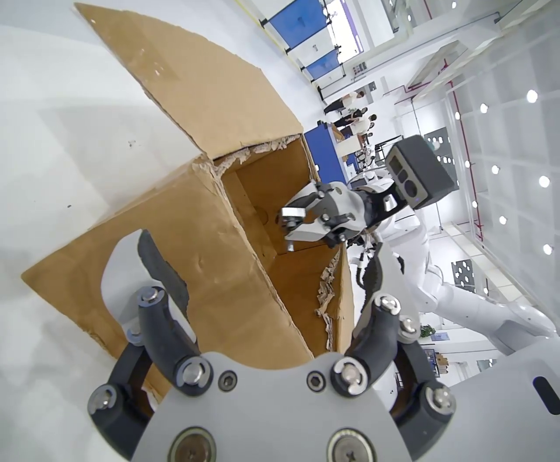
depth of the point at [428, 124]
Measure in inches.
approx. 247.1 inches
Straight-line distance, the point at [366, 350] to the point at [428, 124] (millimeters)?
approx. 8643 millimeters
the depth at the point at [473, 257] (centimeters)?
approx. 614.6 centimeters
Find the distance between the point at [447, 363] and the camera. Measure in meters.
approx. 5.707 meters
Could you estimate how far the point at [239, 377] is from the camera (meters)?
approx. 0.060 meters
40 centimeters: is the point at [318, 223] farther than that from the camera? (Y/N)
N
